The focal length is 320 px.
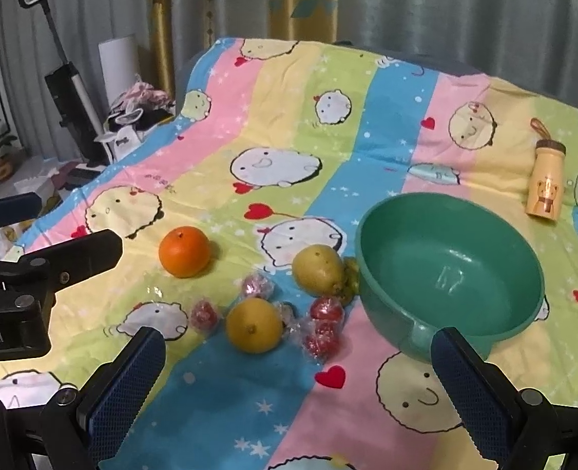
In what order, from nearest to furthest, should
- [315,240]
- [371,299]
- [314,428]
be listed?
[314,428] < [371,299] < [315,240]

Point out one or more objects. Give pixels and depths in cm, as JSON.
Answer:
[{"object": "yellow-green pear", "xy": [318, 269], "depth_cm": 31.4}, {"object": "yellow lemon-like fruit", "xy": [254, 325], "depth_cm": 26.4}, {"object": "empty green bowl", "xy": [450, 271], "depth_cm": 35.5}, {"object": "yellow bottle", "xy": [545, 180], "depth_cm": 40.3}]

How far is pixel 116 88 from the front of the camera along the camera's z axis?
3.401 ft

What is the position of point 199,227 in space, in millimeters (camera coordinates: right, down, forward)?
(-127, -11, 442)

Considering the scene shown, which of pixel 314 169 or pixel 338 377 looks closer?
pixel 338 377

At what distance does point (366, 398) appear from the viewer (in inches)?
9.73

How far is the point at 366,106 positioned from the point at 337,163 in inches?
5.22

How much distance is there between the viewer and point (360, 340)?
29.8 centimetres

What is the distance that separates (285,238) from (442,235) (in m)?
0.206

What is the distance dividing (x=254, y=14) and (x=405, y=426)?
1201mm

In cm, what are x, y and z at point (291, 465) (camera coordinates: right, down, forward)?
(0.1, 18.2, 20.2)

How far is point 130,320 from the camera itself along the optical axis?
313 millimetres

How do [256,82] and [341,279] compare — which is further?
[256,82]

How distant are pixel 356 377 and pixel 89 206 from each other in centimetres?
50.4

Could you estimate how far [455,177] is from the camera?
55.3cm

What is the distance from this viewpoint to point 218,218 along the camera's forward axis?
1.498ft

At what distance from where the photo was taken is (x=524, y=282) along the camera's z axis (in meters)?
0.267

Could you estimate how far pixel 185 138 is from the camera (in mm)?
665
